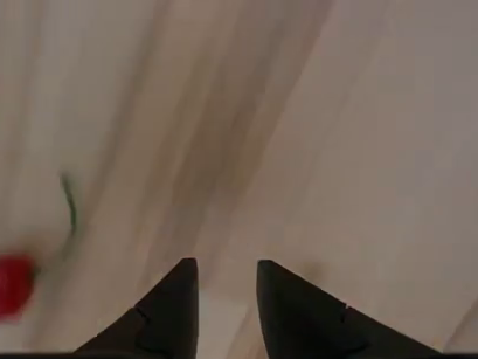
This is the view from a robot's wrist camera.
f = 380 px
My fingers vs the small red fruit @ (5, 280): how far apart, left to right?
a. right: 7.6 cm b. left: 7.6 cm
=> b
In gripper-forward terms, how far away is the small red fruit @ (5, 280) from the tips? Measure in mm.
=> 20 mm
